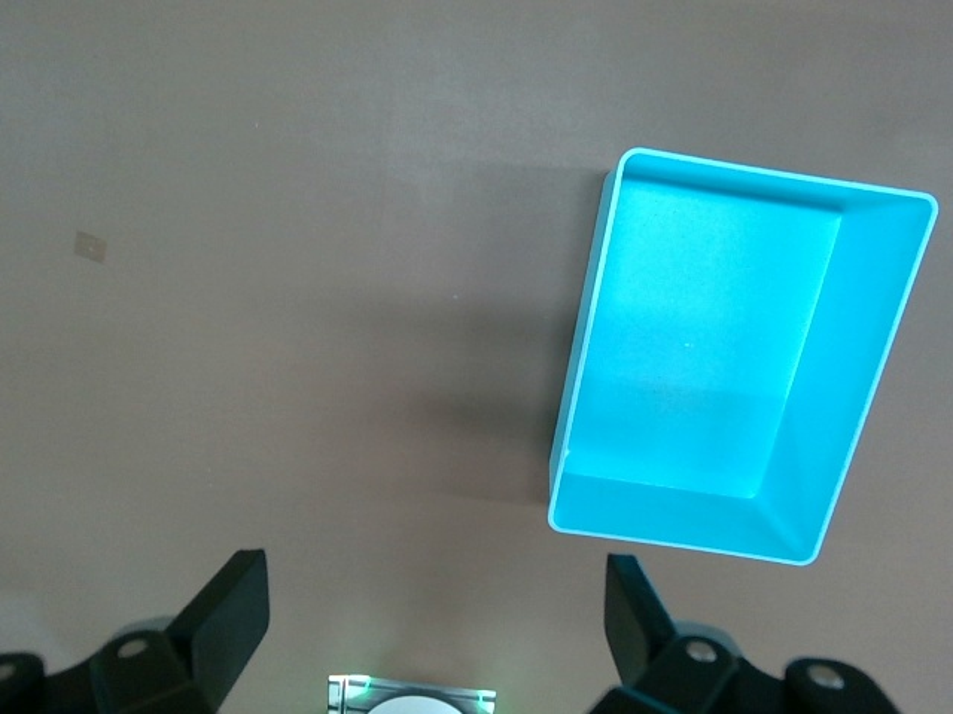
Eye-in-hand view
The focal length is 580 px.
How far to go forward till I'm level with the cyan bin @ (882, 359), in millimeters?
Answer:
286 millimeters.
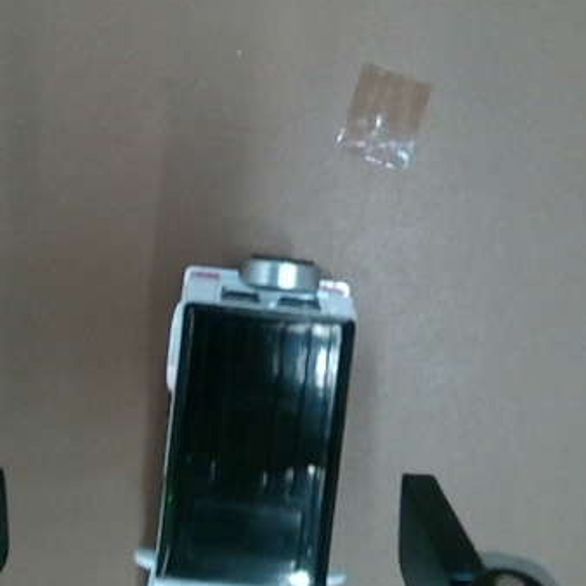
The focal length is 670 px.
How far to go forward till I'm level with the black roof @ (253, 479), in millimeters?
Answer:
6 millimeters.
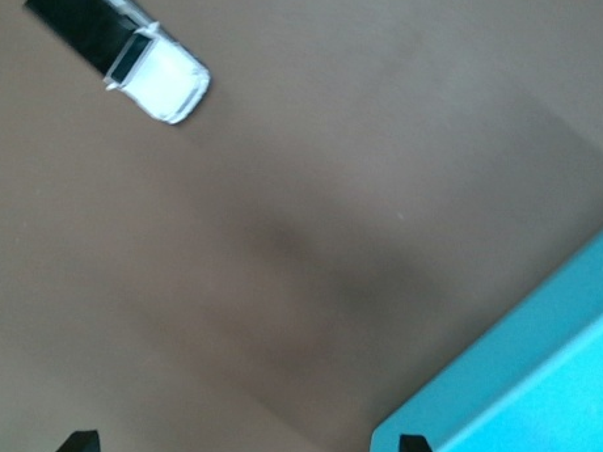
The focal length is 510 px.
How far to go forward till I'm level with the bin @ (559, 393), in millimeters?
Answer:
247 millimeters.
